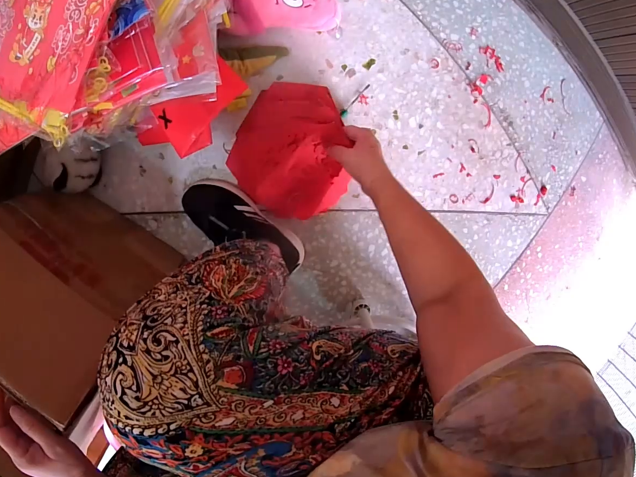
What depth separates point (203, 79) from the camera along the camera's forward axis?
38.9 cm

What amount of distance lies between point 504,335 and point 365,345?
0.130 meters

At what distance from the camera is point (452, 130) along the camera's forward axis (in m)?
0.554

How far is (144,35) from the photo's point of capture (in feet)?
0.919

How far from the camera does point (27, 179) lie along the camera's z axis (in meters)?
0.502

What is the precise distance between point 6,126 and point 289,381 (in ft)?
1.370

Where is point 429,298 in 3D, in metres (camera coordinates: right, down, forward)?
(0.113, 0.060, 0.321)

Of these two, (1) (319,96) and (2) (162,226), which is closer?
(1) (319,96)

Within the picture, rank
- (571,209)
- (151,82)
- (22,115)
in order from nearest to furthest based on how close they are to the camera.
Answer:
(22,115) < (151,82) < (571,209)

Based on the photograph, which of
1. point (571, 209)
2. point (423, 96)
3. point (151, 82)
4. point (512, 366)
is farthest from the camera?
point (571, 209)

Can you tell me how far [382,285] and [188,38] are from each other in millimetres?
537

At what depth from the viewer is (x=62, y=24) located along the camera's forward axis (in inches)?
7.71

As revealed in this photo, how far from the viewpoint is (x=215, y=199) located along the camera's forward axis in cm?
52.4

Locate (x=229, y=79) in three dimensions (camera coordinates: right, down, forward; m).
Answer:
(-0.114, -0.214, 0.400)

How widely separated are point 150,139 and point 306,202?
10.57 inches

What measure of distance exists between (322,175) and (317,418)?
0.359 m

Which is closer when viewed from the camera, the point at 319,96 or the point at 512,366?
the point at 512,366

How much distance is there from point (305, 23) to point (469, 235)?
481mm

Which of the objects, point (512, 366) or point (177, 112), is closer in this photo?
point (512, 366)

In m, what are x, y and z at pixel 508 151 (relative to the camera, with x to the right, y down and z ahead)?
(0.382, -0.169, 0.570)

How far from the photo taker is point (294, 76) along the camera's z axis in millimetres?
515

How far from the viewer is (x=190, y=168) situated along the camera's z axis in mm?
546

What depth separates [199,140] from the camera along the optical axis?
16.32 inches
